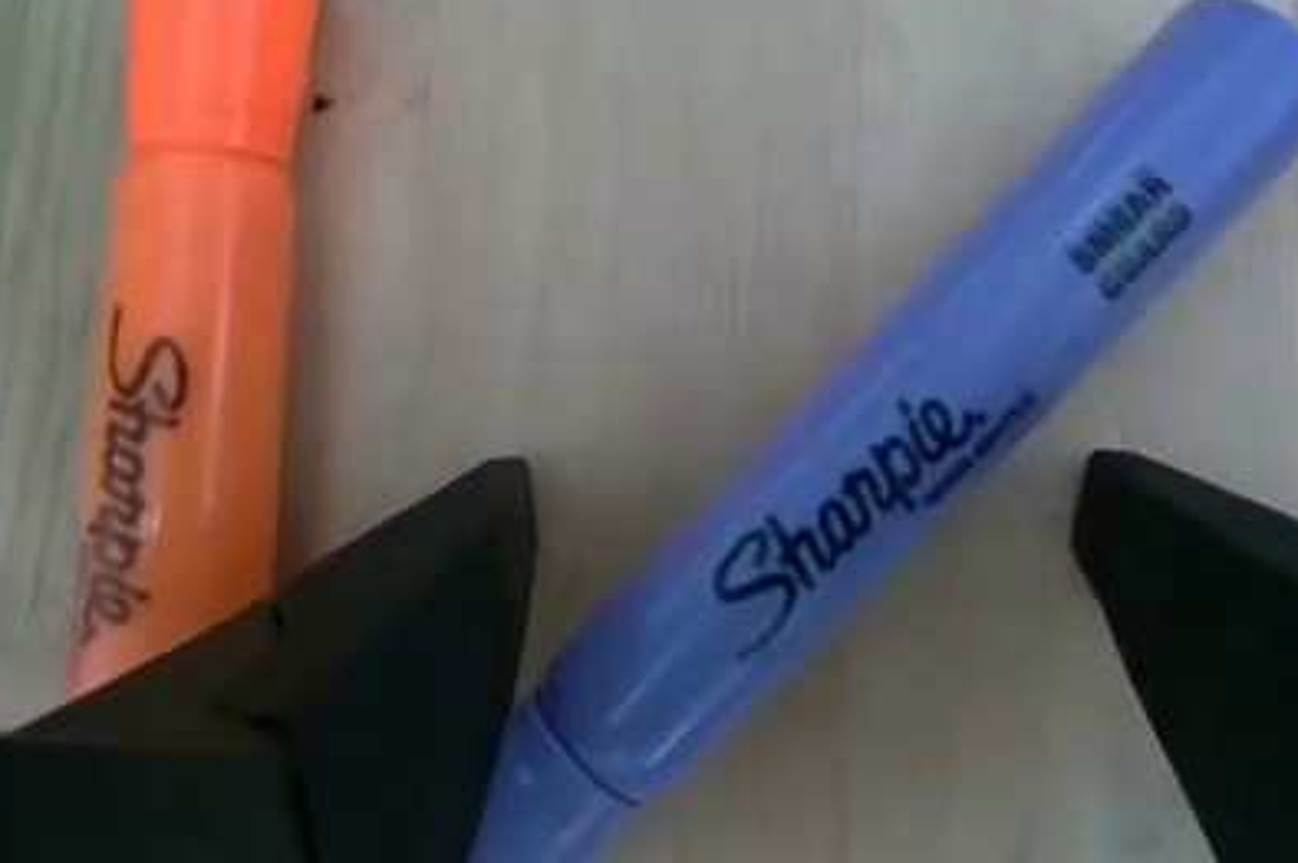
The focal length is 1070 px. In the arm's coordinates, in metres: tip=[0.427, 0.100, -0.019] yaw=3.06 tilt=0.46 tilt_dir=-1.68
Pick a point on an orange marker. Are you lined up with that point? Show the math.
Orange marker: at (186, 268)
Going straight down, the gripper lands at: (805, 492)
Gap right in the picture ≈ -0.056 m
Gap up in the picture ≈ 0.021 m
Picture right, in the arm's axes = (cos(yaw), sin(yaw)) = (cos(3.06), sin(3.06)) = (-0.997, 0.082)
Picture up, in the arm's axes = (-sin(yaw), cos(yaw)) = (-0.082, -0.997)
Move = gap right × picture right + gap up × picture up = -0.056 × (-0.997, 0.082) + 0.021 × (-0.082, -0.997) = (0.054, -0.026) m
Goal = tip + move = (0.427, 0.100) + (0.054, -0.026) = (0.481, 0.074) m
Length of the move = √(0.054² + (-0.026)²) = 0.060 m
Lined up (within 0.02 m)? 0.060 ≥ 0.02, so no
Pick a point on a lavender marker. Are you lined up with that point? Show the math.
Lavender marker: at (966, 416)
Going straight down, the gripper lands at: (805, 492)
Gap right in the picture ≈ 0.011 m
Gap up in the picture ≈ 0.008 m
Picture right, in the arm's axes = (cos(yaw), sin(yaw)) = (cos(3.06), sin(3.06)) = (-0.997, 0.082)
Picture up, in the arm's axes = (-sin(yaw), cos(yaw)) = (-0.082, -0.997)
Move = gap right × picture right + gap up × picture up = 0.011 × (-0.997, 0.082) + 0.008 × (-0.082, -0.997) = (-0.012, -0.007) m
Goal = tip + move = (0.427, 0.100) + (-0.012, -0.007) = (0.415, 0.093) m
Length of the move = √((-0.012)² + (-0.007)²) = 0.014 m
Lined up (within 0.02 m)? 0.014 < 0.02, so yes
